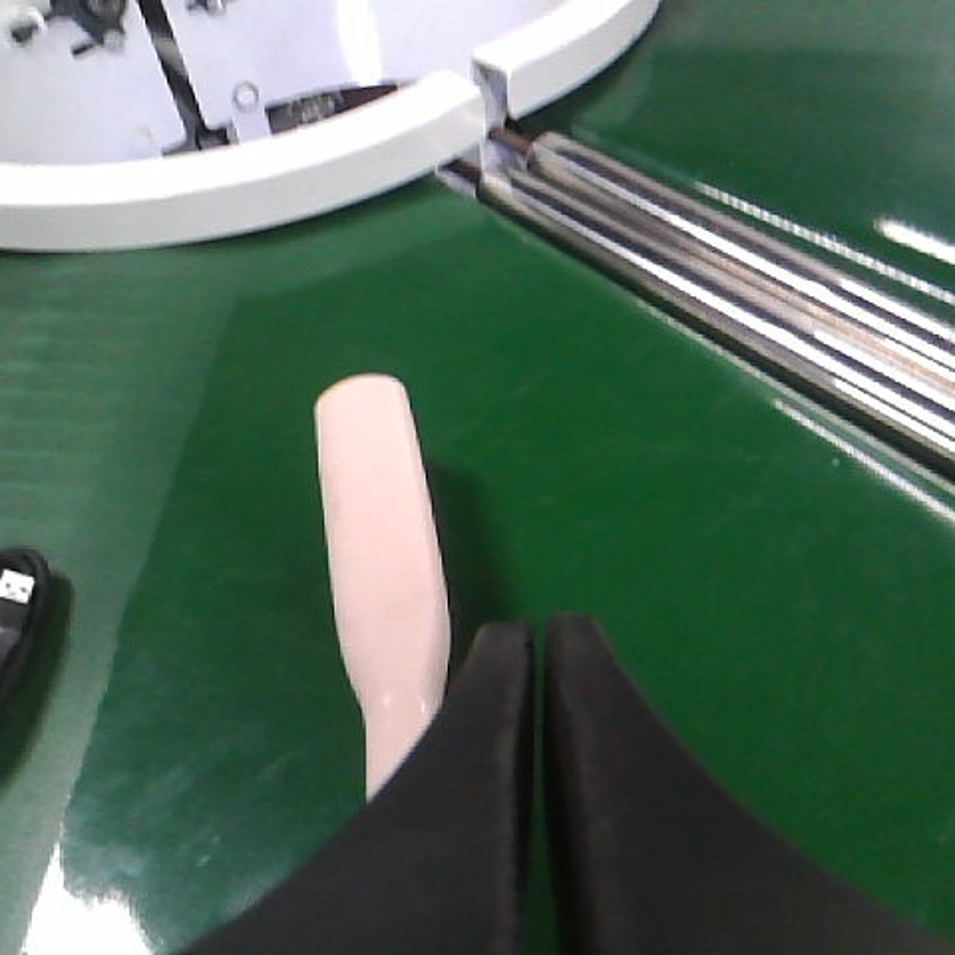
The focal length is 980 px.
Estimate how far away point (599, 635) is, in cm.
11.9
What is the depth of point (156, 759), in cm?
35.3
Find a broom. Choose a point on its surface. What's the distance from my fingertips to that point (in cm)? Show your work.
Where the fingertips would meet: at (532, 689), depth ≈ 12.0 cm
Broom: at (382, 536), depth ≈ 33.8 cm
Forward = object depth − fingertip depth = 33.8 − 12.0 = 21.8 cm
Right of the fingertips ≈ -5.1 cm
Down from the fingertips ≈ 0.2 cm
Straight-line distance = √(forward² + right² + down²) = √(21.8² + (-5.1)² + 0.2²) = 22.4 cm
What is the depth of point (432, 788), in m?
0.08
